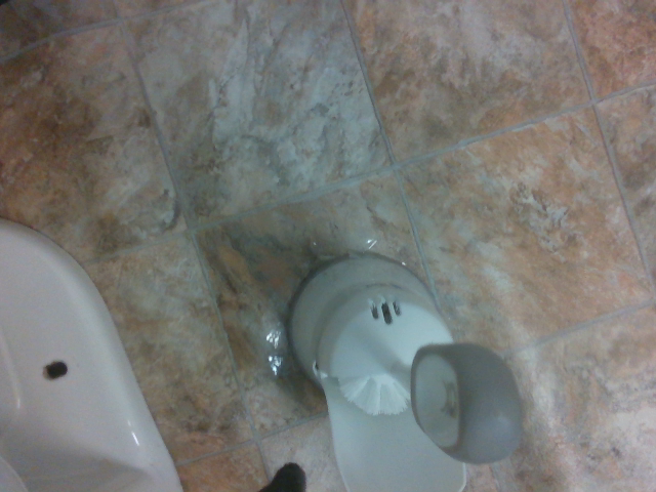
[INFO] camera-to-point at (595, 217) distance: 0.597 m
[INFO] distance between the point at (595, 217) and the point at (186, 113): 0.398 m
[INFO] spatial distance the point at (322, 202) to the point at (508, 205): 0.177 m
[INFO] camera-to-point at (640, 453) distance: 0.598 m
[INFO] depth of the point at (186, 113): 0.575 m
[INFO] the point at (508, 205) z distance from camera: 0.591 m
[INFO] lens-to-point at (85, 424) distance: 0.550 m
